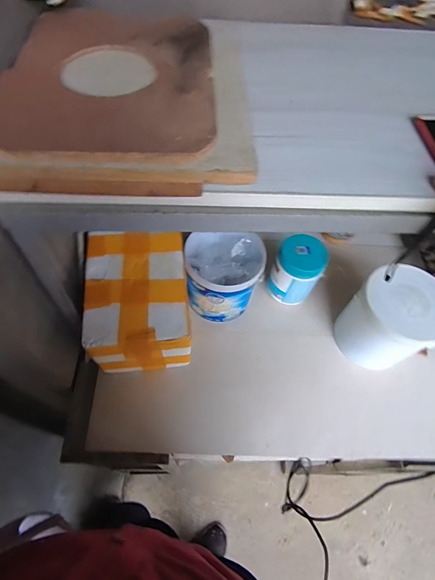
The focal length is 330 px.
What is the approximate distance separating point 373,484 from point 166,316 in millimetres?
1040

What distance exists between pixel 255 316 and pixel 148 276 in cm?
26.0

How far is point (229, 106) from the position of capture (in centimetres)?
39.1

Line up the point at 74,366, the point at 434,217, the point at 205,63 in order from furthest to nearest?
the point at 74,366 > the point at 205,63 > the point at 434,217

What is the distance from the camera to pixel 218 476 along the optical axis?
1.09 metres

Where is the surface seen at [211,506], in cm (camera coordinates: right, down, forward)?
(-2.1, 71.7, 104.7)

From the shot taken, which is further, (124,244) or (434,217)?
(124,244)

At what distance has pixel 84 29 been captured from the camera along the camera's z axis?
0.43 metres

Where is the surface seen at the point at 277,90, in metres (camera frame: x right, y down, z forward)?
(0.077, -0.261, 0.446)

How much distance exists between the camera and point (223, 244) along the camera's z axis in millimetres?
678

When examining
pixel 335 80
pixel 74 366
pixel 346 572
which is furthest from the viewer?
pixel 346 572

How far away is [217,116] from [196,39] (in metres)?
0.16

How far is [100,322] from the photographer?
524 mm

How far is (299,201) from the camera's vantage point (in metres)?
0.37

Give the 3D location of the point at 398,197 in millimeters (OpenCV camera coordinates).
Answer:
(195, -99, 367)

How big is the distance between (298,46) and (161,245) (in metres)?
0.38

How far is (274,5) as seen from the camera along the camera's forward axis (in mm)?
530

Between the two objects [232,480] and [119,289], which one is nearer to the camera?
[119,289]

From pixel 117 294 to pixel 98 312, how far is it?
0.149 feet

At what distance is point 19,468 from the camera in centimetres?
93.2

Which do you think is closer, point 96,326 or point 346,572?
point 96,326

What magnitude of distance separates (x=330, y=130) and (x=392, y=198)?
0.417 feet

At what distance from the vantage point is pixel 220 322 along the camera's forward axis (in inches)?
27.73
